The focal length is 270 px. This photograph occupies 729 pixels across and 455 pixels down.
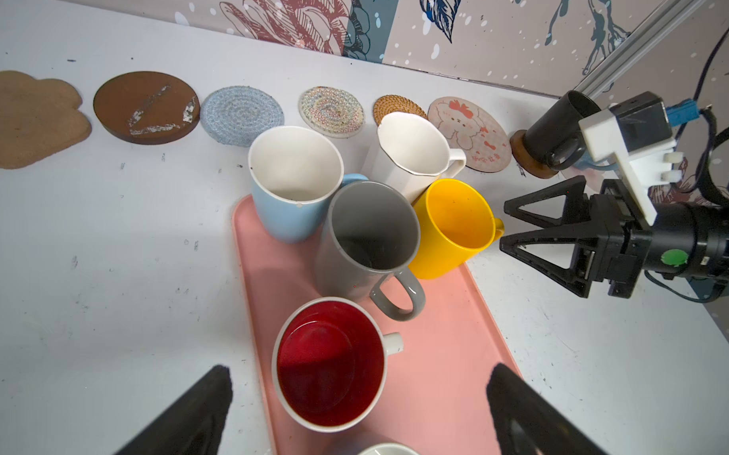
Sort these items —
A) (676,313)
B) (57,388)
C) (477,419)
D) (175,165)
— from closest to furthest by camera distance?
(57,388) < (477,419) < (175,165) < (676,313)

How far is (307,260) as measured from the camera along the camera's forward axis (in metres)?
0.31

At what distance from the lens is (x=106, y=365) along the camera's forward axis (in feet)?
0.72

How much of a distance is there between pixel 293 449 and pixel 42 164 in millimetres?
364

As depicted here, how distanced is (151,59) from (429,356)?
52.0 centimetres

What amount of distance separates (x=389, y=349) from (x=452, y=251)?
0.339ft

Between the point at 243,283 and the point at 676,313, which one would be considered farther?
the point at 676,313

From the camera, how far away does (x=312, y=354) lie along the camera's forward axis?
0.857 feet

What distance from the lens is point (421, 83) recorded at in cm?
54.6

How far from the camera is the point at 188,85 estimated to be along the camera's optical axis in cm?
35.4

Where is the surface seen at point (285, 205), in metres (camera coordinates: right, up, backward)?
(-0.065, 0.017, -0.219)

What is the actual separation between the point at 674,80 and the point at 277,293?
2.880 ft

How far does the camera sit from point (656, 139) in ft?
0.67

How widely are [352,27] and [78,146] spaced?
457mm

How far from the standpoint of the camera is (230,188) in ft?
1.05

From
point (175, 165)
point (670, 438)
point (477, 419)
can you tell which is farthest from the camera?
point (670, 438)

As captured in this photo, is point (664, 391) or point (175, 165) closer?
point (175, 165)

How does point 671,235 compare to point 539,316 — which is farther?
point 539,316

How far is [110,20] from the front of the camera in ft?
1.23

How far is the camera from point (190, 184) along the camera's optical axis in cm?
30.7

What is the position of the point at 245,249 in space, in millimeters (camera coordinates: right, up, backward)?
(-131, -22, -291)

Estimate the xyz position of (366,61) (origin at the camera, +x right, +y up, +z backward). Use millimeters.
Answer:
(3, 304, -520)

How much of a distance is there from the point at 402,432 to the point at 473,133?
0.47 metres
